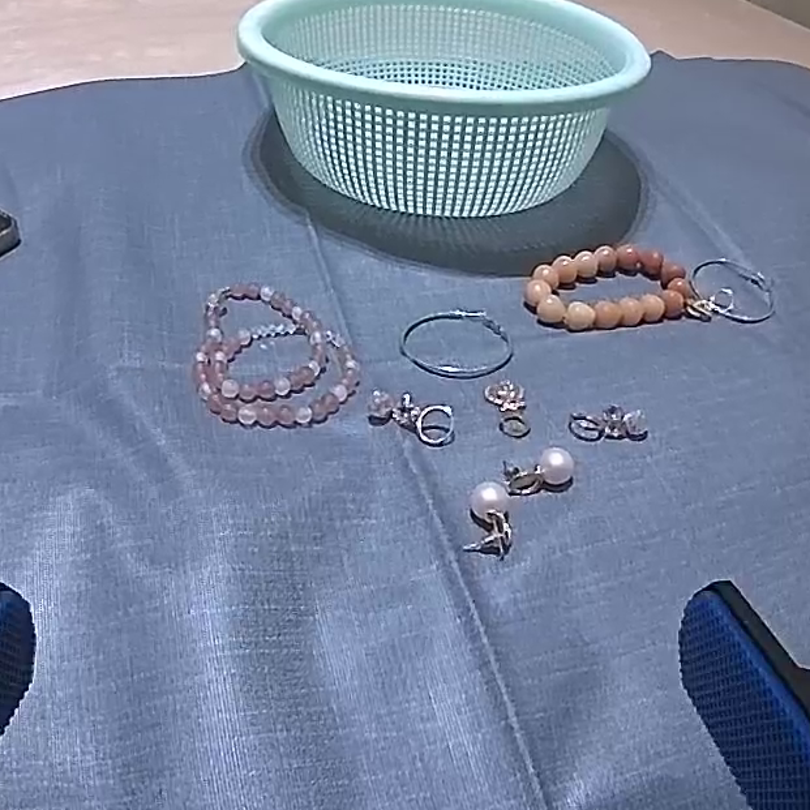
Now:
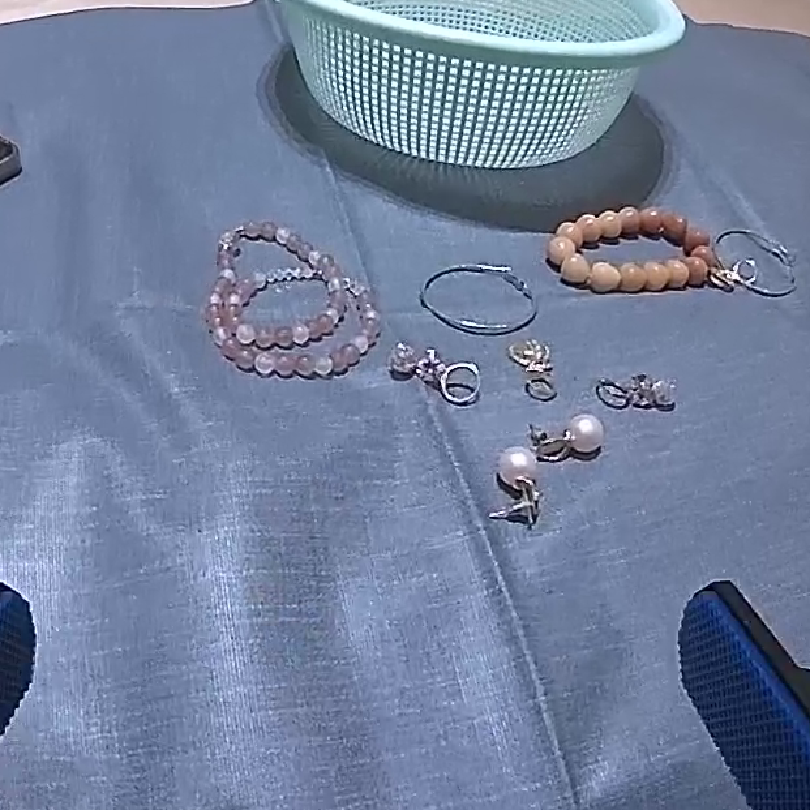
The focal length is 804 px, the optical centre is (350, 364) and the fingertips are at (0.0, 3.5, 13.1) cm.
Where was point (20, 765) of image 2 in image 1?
[21, 791]
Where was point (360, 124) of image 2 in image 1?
[341, 183]
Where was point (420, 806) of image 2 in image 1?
out of view
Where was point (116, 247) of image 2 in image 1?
[110, 311]
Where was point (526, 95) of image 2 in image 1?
[493, 144]
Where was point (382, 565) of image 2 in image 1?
[359, 599]
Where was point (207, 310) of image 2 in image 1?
[194, 368]
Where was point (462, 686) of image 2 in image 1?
[436, 711]
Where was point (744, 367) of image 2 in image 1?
[721, 393]
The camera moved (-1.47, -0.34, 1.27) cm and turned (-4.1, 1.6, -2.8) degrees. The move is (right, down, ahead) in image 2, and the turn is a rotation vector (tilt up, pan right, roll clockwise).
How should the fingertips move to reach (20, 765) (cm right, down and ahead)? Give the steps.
In image 1: (21, 791)
Lens distortion: too large to triangulate
Depth ~ 15.8 cm
Right of the camera ~ -7.6 cm
Down from the camera ~ 9.3 cm
Offset = (right, down, depth) - fingertips = (-7.6, 9.3, 15.8) - (0.0, 3.5, 13.1) = (-7.6, 5.8, 2.7) cm
Is that point where the fingertips would close? no
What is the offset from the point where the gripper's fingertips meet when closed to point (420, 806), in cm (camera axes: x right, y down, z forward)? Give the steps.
In image 1: out of view, so can't triangulate
Depth ~ 16.2 cm
Right of the camera ~ 1.6 cm
Down from the camera ~ 10.0 cm
Offset = (right, down, depth) - fingertips = (1.6, 10.0, 16.2) - (0.0, 3.5, 13.1) = (1.6, 6.5, 3.1) cm
Is that point where the fingertips would close? no
